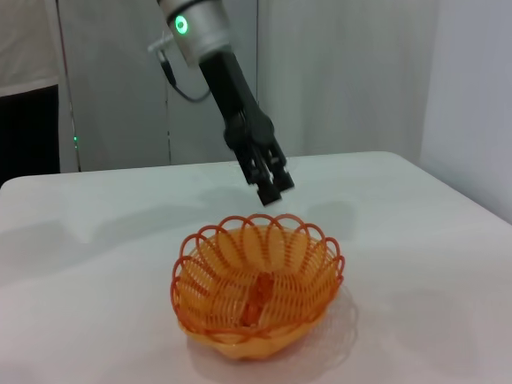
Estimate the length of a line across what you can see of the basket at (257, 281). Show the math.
True size ≈ 14.5 cm
Edges: (171, 286), (339, 286)
Size in the image = 339 - 171 = 168 px
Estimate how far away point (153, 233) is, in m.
0.63
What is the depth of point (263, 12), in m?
1.63
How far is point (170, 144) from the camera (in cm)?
177.4
